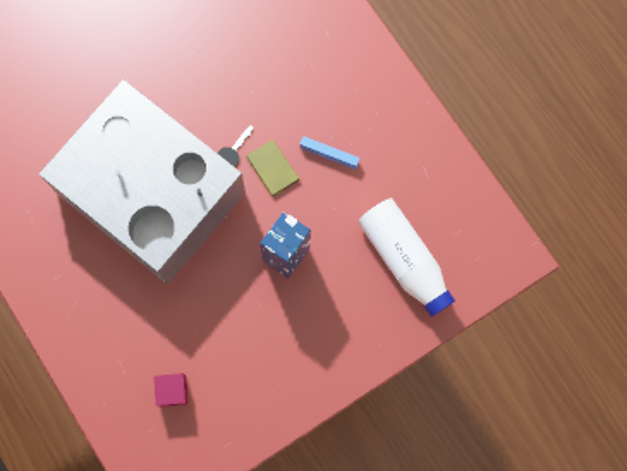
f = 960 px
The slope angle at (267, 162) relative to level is 1°.
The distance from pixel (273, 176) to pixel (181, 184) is 4.6 inches.
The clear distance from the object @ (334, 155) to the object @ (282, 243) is 3.6 inches.
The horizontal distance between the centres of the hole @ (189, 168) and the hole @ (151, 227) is 2.8 inches.
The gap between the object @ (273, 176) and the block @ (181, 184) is 0.9 inches.
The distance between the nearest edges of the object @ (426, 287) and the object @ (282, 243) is 2.2 inches.
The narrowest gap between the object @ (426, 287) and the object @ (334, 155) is 2.1 inches.
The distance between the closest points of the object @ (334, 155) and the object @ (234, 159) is 2.2 inches.
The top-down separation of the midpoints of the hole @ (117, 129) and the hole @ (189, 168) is 3.3 inches.
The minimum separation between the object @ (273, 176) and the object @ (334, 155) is 0.8 inches.
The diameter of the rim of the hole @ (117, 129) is 1.2 inches.
